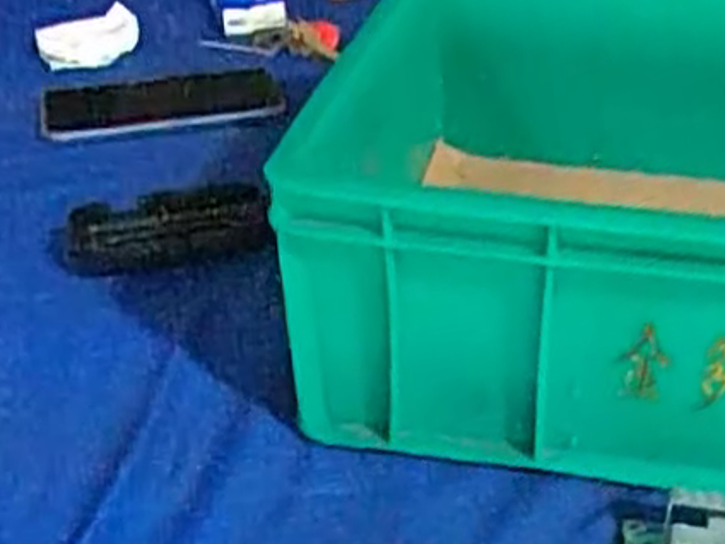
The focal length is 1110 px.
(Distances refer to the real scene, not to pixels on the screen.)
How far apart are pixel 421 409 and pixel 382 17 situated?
0.234m

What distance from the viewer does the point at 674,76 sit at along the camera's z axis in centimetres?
67.3

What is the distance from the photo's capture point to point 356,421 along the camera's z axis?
0.529 m

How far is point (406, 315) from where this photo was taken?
48.1 cm

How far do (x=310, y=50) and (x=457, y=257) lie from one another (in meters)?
0.485

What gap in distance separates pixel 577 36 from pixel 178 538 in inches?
14.45

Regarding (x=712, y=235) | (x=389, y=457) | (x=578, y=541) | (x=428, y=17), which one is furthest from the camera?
(x=428, y=17)

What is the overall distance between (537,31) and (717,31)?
108mm

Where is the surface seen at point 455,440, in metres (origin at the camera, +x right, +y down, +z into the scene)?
(0.044, 0.078, 0.514)

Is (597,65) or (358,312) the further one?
(597,65)

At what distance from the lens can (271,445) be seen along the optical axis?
1.745ft

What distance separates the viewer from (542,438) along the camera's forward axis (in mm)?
501

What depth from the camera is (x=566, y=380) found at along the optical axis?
0.482 m

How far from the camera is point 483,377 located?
49.5 centimetres

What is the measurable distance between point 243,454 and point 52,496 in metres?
0.086

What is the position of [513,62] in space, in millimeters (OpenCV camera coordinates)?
(94, -131, 684)

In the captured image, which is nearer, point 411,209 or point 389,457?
point 411,209

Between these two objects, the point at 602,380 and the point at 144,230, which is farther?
the point at 144,230

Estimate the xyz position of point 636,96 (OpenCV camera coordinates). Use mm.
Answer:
(176, -113, 694)

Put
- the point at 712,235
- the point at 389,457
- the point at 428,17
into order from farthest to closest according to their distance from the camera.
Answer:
the point at 428,17 > the point at 389,457 > the point at 712,235

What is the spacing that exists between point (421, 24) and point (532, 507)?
11.80 inches

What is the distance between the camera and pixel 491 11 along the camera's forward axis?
65.4 cm

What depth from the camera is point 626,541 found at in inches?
18.51
